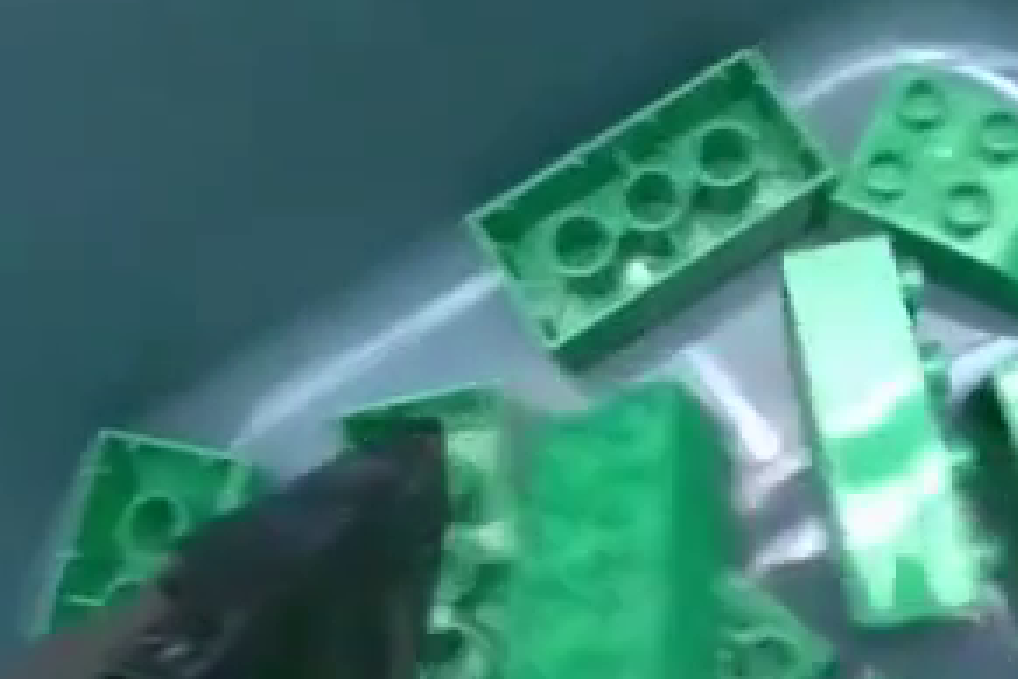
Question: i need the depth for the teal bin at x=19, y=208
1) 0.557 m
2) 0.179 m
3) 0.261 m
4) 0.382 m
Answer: 2

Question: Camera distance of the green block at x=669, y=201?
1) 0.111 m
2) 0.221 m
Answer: 2

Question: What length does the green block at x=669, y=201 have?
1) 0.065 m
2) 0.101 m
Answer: 1

